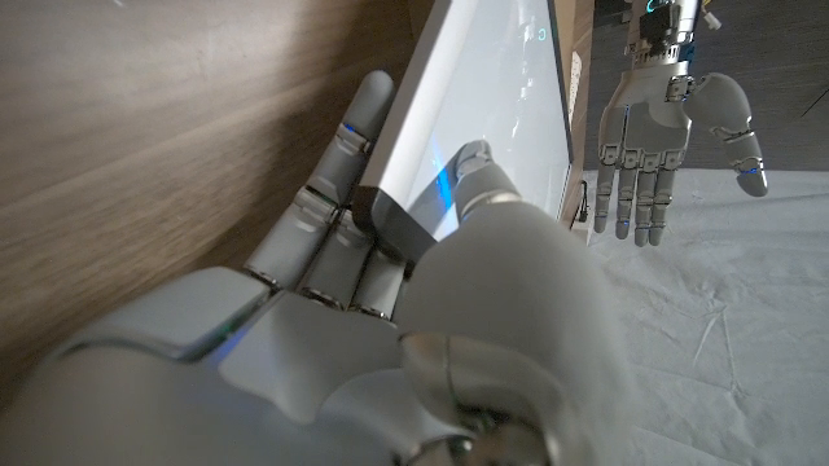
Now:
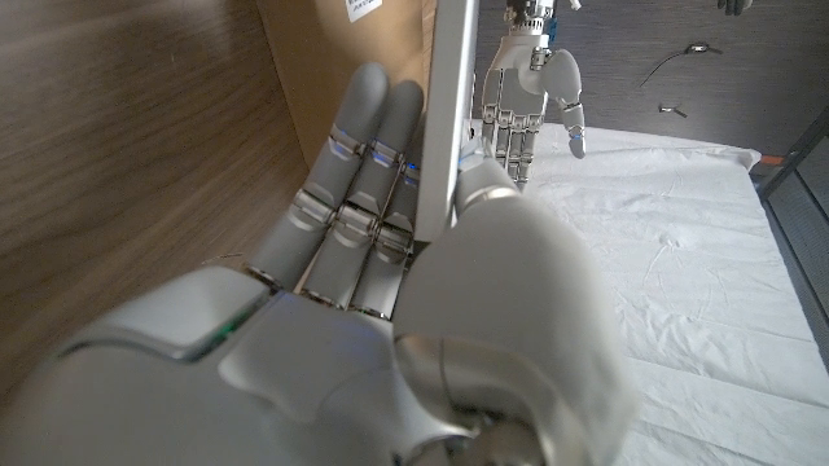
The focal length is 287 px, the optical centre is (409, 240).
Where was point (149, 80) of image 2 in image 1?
[320, 157]
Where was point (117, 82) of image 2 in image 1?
[291, 161]
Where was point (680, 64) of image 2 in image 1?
out of view
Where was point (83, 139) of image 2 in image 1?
[252, 231]
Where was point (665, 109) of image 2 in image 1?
out of view
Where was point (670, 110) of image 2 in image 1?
out of view
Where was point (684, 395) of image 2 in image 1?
out of view
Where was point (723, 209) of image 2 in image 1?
out of view
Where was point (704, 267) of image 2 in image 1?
out of view
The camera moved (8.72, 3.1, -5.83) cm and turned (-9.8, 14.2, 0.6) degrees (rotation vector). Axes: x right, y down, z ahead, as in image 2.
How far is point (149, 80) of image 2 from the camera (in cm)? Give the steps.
Same point in image 1: (320, 157)
Lens distortion: small, but non-square pixels can throw off triangulation
Depth ≈ 19.3 cm
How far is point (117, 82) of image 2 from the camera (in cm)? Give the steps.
Same point in image 1: (291, 161)
Lens distortion: small, but non-square pixels can throw off triangulation
Depth ≈ 17.9 cm
